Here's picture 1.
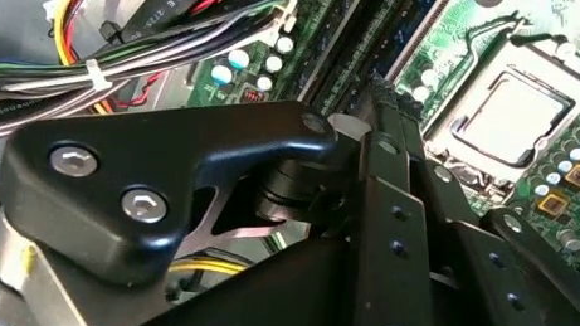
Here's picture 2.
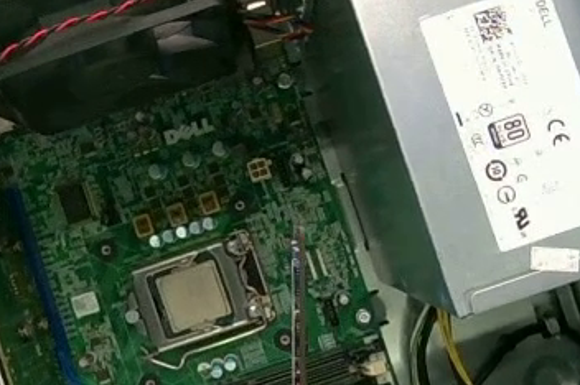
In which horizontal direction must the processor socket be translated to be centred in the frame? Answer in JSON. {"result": "right"}
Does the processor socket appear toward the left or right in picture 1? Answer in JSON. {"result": "right"}
